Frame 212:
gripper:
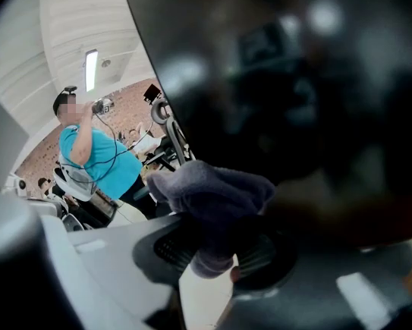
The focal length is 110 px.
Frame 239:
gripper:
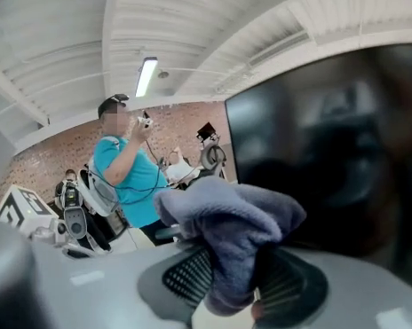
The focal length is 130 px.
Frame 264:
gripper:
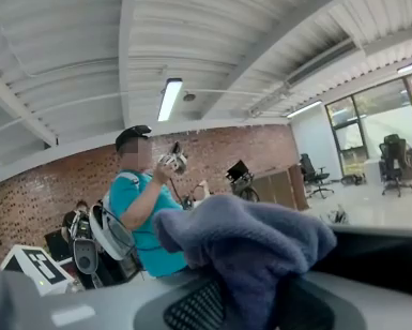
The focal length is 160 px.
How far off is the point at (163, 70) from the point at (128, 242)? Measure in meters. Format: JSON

{"estimate_m": 2.15}

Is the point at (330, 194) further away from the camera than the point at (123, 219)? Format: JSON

{"estimate": true}

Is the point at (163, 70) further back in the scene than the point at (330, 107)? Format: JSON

{"estimate": false}

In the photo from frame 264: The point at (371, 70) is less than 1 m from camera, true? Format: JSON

{"estimate": false}

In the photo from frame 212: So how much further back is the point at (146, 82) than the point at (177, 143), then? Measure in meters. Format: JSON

{"estimate_m": 2.18}

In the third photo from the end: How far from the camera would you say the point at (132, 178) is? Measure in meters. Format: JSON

{"estimate_m": 0.82}

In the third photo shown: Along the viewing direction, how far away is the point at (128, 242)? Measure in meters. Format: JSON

{"estimate_m": 0.96}

